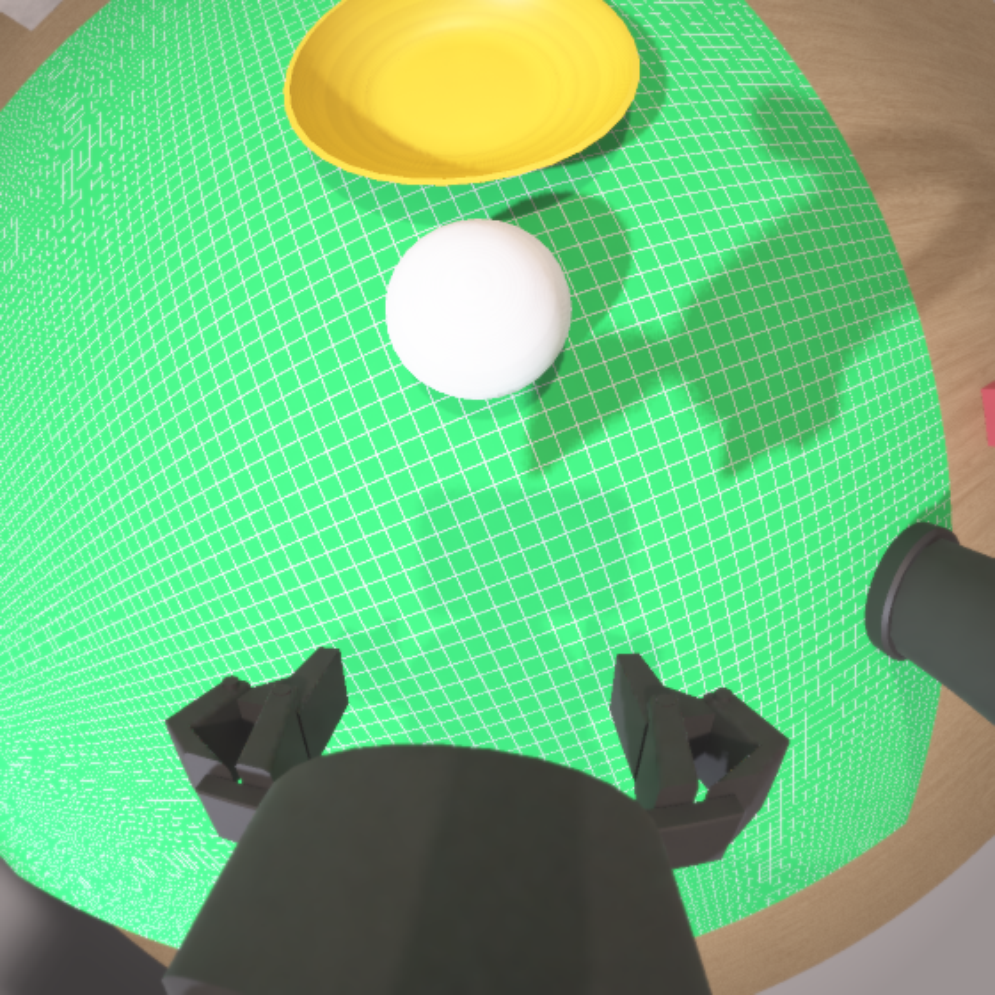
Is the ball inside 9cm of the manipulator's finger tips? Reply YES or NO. NO
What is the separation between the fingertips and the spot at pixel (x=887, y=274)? roughly 30.2cm
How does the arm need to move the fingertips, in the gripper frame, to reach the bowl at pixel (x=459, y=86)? 1.4cm to the left, 24.5cm up and 8.4cm forward
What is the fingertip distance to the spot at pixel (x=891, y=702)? roughly 33.3cm
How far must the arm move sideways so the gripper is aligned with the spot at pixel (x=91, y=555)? 25.9cm to the left
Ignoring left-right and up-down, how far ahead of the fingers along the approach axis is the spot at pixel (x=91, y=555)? roughly 8.7cm
